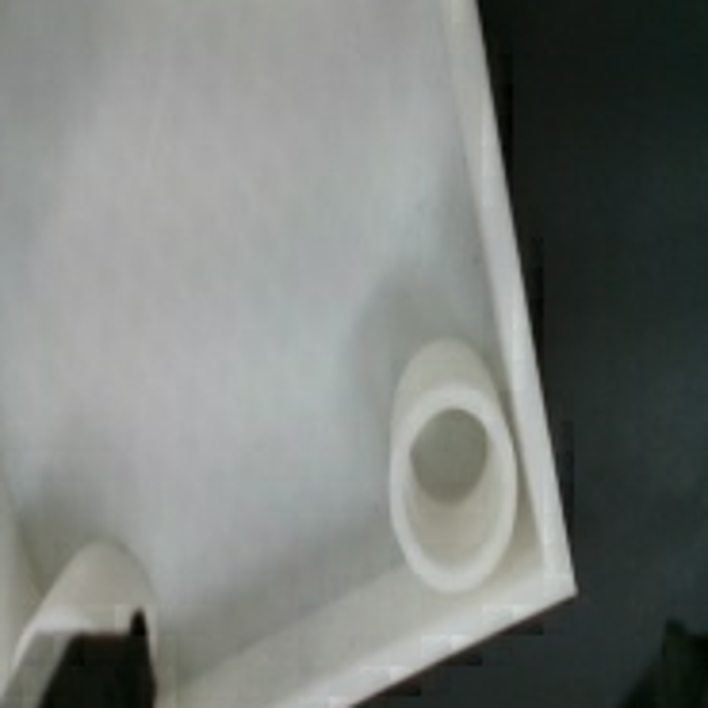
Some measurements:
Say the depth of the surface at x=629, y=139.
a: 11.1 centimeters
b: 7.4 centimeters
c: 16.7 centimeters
c
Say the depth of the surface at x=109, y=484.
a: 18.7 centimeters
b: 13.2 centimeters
a
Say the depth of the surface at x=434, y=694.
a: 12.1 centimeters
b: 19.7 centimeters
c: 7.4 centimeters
b
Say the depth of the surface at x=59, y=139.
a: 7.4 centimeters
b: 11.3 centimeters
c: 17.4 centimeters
c
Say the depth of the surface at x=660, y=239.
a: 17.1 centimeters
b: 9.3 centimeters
a
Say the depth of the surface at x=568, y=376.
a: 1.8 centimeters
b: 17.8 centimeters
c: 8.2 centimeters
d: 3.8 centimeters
b
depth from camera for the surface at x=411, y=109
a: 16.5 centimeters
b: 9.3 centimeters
a
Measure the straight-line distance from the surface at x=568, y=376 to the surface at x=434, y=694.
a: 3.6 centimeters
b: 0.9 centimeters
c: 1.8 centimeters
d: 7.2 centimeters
d
